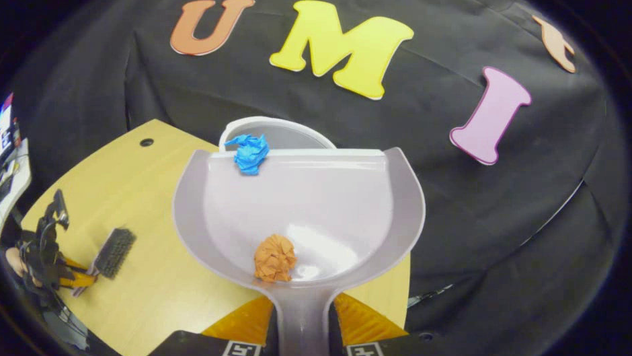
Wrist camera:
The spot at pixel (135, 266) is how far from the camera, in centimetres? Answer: 30.9 cm
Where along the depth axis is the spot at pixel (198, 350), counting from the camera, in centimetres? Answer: 4.8 cm
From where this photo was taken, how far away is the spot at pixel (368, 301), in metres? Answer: 0.413 m
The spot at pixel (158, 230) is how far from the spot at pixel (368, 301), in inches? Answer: 20.3 in
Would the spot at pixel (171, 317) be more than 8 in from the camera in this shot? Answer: yes
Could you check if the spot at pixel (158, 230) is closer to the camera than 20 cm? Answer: no
